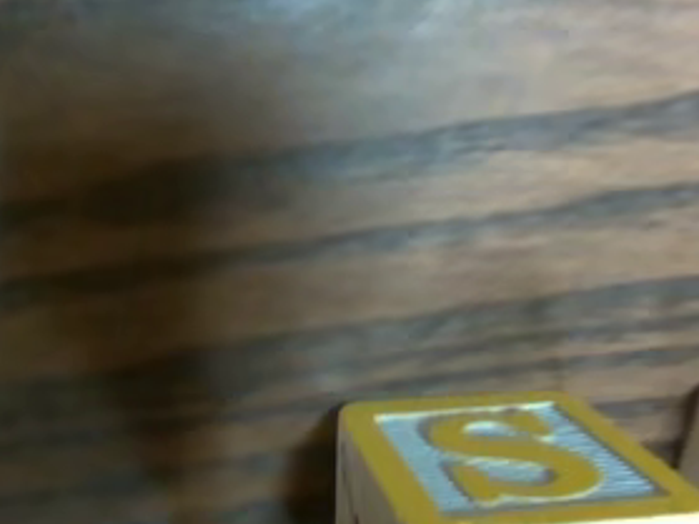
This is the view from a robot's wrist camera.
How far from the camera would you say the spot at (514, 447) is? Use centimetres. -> about 8.9 cm
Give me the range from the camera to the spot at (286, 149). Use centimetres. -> about 8.9 cm
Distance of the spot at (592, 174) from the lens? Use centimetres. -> about 9.8 cm
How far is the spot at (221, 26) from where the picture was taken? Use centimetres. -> about 8.5 cm
